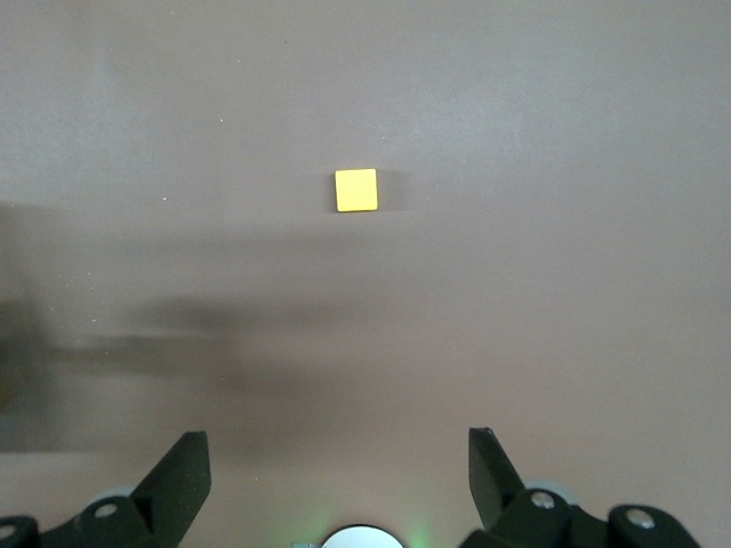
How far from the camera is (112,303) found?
25.36 inches

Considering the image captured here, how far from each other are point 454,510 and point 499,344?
28.9cm

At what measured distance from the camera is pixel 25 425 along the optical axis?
69.7 cm

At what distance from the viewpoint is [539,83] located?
1.813ft

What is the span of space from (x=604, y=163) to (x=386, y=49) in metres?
0.317

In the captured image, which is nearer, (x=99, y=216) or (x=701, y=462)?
(x=99, y=216)

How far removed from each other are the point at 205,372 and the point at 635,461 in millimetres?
666

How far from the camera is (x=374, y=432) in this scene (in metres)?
0.674

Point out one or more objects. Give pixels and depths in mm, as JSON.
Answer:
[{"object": "block", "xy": [355, 190], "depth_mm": 558}]

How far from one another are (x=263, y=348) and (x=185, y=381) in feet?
0.443

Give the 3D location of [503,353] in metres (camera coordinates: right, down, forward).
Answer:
(0.194, 0.112, 0.636)

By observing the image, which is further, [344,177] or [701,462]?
[701,462]

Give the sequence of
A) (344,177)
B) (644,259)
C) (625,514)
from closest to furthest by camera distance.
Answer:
(625,514) → (344,177) → (644,259)

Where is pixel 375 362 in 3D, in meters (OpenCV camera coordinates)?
(0.010, 0.127, 0.648)

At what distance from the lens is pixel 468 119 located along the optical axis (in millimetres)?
566

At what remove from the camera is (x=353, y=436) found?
677 millimetres

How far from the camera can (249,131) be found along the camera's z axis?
582 mm

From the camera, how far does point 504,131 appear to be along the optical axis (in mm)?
567
